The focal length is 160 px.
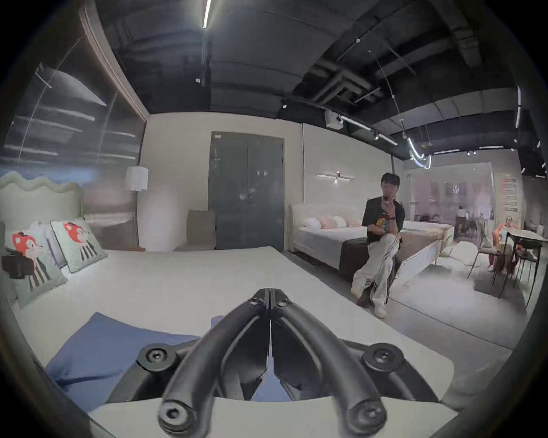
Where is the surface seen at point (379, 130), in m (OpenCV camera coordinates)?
(2.448, -2.077, 2.886)

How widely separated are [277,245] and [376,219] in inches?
80.97

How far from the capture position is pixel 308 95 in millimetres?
3031

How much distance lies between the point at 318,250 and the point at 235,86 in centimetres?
282.0

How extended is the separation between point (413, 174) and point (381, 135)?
3.00 meters

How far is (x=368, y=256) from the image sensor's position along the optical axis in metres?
1.39

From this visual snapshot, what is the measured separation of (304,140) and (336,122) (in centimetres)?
103.5

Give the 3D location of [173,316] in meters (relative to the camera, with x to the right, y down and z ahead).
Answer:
(-0.339, 0.325, 0.416)

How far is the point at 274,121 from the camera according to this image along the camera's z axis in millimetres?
2980

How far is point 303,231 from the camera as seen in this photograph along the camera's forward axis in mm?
2731

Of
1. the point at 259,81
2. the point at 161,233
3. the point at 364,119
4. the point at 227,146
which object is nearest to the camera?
the point at 259,81

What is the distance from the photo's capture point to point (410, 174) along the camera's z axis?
4527mm

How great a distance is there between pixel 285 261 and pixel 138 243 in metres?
2.65

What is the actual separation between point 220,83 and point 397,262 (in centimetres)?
317.6

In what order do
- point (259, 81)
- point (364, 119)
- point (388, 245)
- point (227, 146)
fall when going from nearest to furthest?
point (388, 245), point (259, 81), point (227, 146), point (364, 119)

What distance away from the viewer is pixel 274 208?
3.10m

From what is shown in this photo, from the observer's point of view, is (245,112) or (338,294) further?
(245,112)

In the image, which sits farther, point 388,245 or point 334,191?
point 334,191

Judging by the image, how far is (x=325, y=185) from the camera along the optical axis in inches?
135.08

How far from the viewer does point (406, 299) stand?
115.1 cm

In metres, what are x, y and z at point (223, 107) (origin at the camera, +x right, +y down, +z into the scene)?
(-0.964, -2.123, 2.494)

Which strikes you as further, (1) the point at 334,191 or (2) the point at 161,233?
(1) the point at 334,191

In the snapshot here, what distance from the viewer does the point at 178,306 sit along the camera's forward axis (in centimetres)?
47.7
